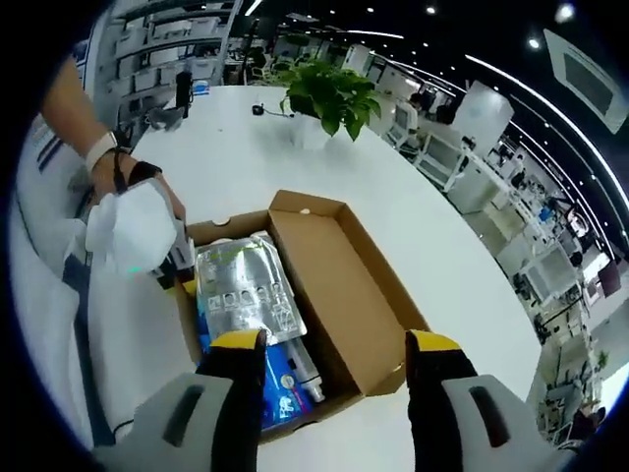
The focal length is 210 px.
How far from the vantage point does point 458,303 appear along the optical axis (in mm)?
430

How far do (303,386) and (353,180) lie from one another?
570 mm

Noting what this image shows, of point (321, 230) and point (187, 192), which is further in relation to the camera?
point (187, 192)

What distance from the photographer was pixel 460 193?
8.279 ft

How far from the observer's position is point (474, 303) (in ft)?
1.47

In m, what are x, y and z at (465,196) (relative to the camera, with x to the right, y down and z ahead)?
(1.981, -0.618, 2.483)

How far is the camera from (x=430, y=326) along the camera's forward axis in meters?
0.37

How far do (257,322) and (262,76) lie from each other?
5.58 meters

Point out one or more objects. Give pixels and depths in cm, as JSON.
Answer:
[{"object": "green potted plant", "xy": [329, 93], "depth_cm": 50.9}]

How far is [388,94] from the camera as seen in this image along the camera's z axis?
4.90m

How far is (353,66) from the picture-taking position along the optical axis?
184.03 inches

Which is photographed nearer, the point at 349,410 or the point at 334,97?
the point at 349,410

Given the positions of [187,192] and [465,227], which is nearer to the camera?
[187,192]

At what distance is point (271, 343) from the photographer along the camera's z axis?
0.708 ft

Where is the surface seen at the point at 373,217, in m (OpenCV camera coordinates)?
(0.121, -0.056, 0.536)

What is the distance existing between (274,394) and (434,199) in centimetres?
83.4

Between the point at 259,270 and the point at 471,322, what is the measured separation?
502 millimetres

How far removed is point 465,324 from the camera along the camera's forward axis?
391 mm
